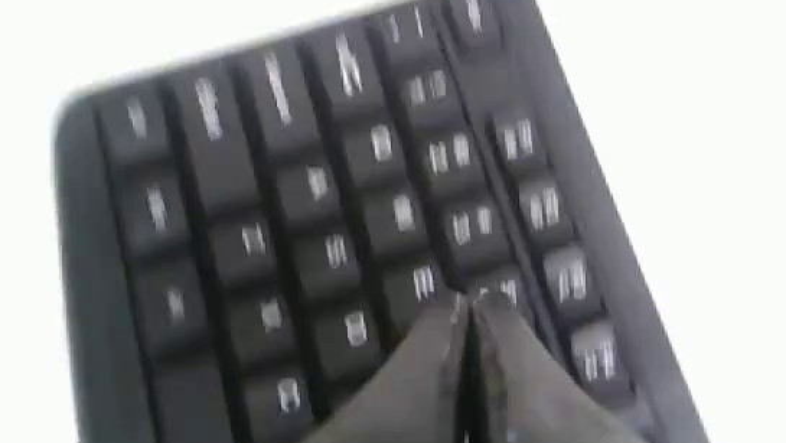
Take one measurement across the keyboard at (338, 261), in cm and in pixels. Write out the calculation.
Physical size: about 14.0 cm
Edges: (68, 297), (620, 224)
Size in pixels = sqrt((620 - 68)^2 + (297 - 224)^2) = 557 px
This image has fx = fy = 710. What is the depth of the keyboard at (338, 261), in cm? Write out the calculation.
Distance = focal length * physical size / size in pixels = 710 * 14.0 / 557 = 17.8 cm
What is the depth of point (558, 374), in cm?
8.7
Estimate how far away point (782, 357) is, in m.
0.193
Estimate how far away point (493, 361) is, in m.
0.090
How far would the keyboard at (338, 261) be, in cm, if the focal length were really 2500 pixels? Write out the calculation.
Distance = focal length * physical size / size in pixels = 2500 * 14.0 / 557 = 62.8 cm
